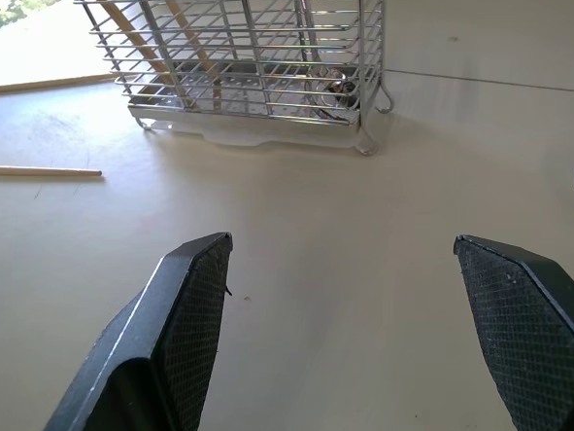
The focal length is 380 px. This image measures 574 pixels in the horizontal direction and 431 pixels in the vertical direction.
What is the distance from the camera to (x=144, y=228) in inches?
10.06

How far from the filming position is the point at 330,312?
0.179 metres

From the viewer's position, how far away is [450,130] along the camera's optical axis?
0.876 feet

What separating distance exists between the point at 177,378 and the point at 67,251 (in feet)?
0.753

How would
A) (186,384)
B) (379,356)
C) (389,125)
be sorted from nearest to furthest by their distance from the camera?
(186,384)
(379,356)
(389,125)

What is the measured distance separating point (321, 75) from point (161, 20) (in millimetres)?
130

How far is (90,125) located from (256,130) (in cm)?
18.0

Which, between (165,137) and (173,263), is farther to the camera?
(165,137)

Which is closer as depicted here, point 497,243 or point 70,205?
point 497,243

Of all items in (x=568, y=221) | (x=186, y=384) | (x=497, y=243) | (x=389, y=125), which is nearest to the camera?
(x=186, y=384)

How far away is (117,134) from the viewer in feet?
1.143

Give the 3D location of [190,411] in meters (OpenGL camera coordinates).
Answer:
(-0.017, -0.035, -0.068)

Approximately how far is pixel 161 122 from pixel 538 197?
0.964 ft

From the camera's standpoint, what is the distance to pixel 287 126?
28.2 centimetres

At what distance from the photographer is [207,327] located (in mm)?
79

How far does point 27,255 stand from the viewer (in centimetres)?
25.6

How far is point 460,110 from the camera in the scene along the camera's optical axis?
281 mm

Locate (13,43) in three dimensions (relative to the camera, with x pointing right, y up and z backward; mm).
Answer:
(-417, 262, -581)

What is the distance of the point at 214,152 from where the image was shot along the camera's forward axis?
30.3 centimetres

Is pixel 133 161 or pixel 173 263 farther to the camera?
pixel 133 161

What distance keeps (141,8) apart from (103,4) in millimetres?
25

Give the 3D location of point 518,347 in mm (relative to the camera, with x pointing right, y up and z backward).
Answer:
(44, -25, -73)

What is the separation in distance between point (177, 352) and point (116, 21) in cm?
28.5
